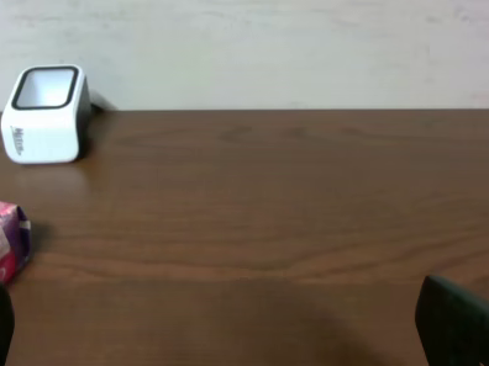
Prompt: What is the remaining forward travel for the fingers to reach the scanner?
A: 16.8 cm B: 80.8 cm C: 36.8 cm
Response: C

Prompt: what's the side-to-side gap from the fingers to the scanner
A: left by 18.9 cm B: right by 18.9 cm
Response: A

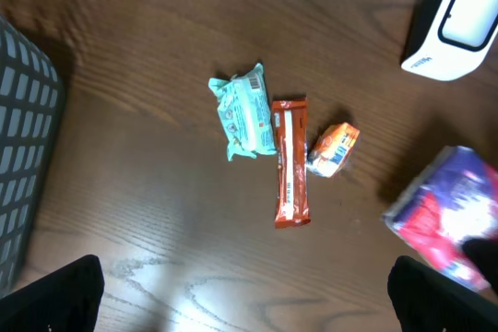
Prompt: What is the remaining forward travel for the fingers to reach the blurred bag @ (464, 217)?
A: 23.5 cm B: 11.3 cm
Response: A

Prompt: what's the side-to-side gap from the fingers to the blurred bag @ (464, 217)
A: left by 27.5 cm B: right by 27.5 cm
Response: B

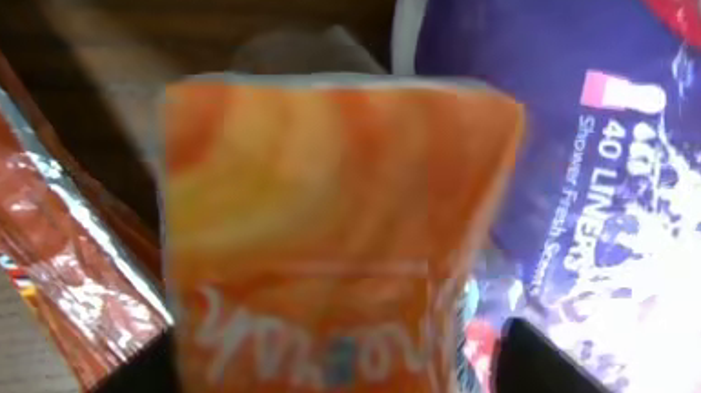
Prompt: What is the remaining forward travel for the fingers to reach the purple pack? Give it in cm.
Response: 2.2 cm

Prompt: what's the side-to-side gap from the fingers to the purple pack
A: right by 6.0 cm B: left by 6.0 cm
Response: A

